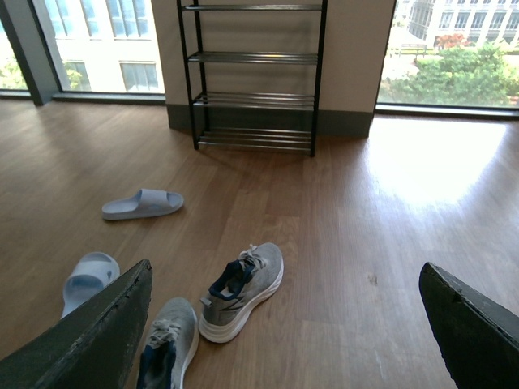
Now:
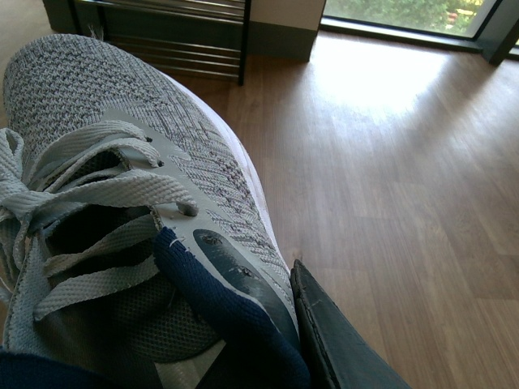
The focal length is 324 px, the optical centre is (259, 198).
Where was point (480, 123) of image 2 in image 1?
out of view
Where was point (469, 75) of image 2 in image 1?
out of view
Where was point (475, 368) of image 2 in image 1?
out of view
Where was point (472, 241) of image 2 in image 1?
out of view
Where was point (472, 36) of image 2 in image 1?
out of view
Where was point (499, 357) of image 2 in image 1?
out of view
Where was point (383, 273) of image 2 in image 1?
hidden
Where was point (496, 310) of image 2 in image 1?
out of view
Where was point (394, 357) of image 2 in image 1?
out of view
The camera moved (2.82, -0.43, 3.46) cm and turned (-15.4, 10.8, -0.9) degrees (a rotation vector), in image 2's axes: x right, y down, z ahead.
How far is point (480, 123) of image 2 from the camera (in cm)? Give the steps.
Same point in image 1: out of view, so can't triangulate
Depth ≈ 111.8 cm
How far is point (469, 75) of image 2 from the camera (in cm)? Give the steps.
Same point in image 1: out of view, so can't triangulate
Depth ≈ 137.7 cm
